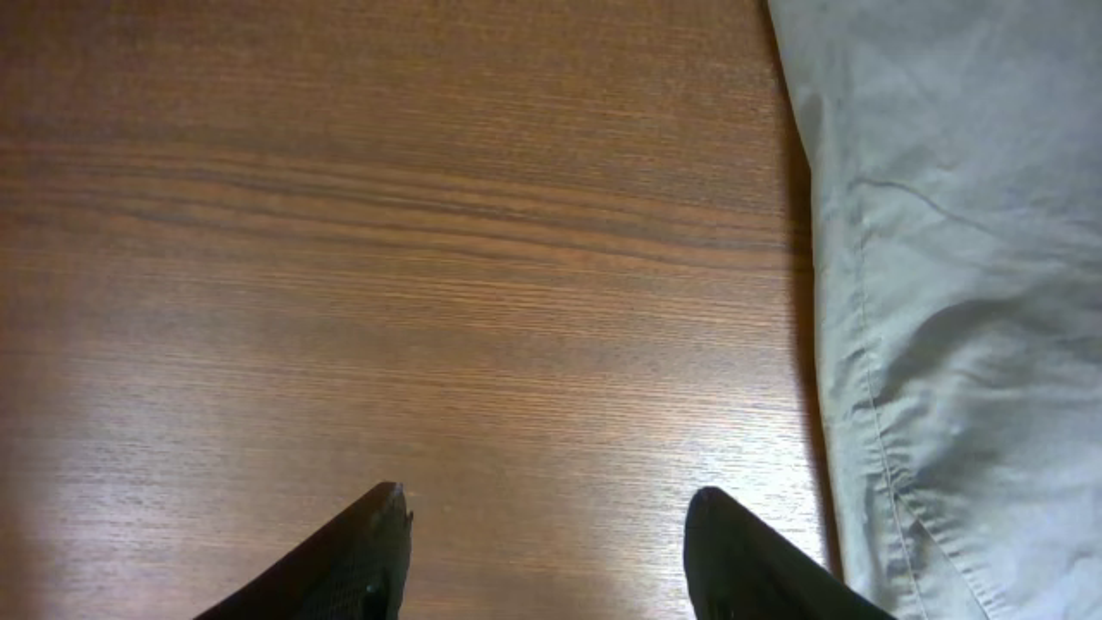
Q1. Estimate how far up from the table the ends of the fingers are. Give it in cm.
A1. around 19.1 centimetres

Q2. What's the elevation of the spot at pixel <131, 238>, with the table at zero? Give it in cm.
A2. around 0.0 centimetres

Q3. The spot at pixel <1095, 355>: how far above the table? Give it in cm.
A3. around 3.4 centimetres

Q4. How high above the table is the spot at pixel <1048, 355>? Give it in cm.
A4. around 2.8 centimetres

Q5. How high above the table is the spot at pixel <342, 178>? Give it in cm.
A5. around 0.0 centimetres

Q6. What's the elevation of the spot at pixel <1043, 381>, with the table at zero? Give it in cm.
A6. around 3.0 centimetres

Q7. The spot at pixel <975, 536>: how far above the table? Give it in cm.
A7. around 3.5 centimetres

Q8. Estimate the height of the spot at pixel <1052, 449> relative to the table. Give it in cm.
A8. around 3.8 centimetres

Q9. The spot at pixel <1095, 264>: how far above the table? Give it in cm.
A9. around 1.8 centimetres

